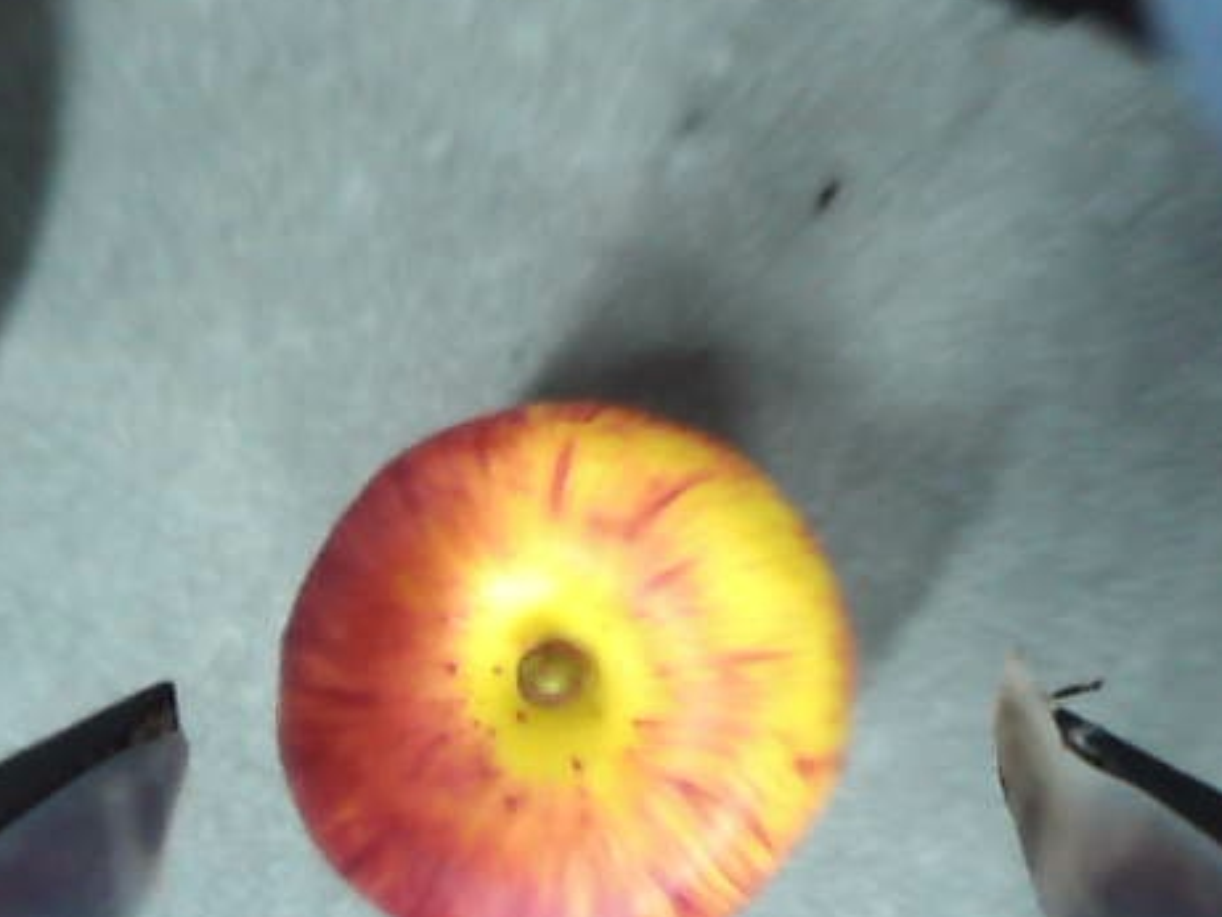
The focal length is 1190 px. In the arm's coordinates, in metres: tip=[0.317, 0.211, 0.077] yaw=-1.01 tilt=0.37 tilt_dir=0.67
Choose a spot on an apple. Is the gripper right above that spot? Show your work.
Apple: at (563, 682)
Where the gripper would land: (600, 717)
Error right in the image ≈ -0.005 m
Error up in the image ≈ 0.003 m
Image right, in the arm's axes = (cos(yaw), sin(yaw)) = (cos(-1.01), sin(-1.01)) = (0.532, -0.847)
Image up, in the arm's axes = (-sin(yaw), cos(yaw)) = (0.847, 0.532)
Move = error right · image right + error up · image up = -0.005 · (0.532, -0.847) + 0.003 · (0.847, 0.532) = (0.000, 0.006) m
Goal = tip + move = (0.317, 0.211) + (0.000, 0.006) = (0.317, 0.217) m
Length of the move = √(0.000² + 0.006²) = 0.006 m
Lined up (within 0.02 m)? 0.006 < 0.02, so yes
